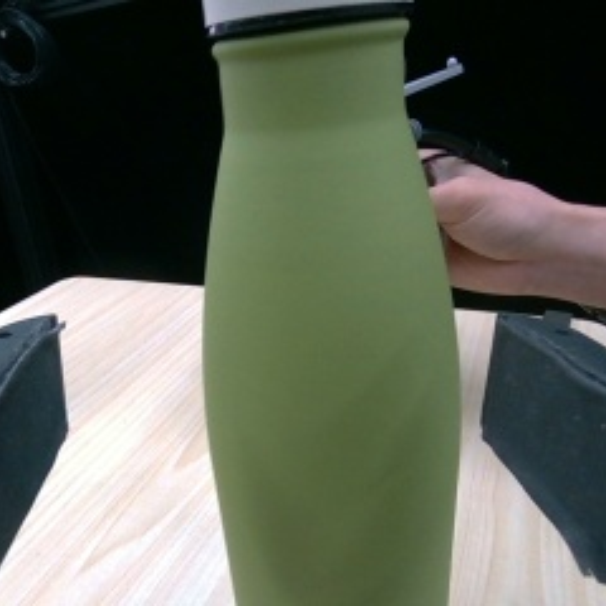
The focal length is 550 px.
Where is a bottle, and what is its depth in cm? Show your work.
Pixel: (332, 354)
Edge pixels: (205, 303), (450, 303)
Size in pixels = 450 - 205 = 245 px
Actual size ~ 5.6 cm
Depth = focal length * actual size / size in pixels = 550 * 5.6 / 245 = 12.6 cm
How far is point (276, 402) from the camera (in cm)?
12.2
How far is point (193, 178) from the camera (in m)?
1.36
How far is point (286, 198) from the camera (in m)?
0.11
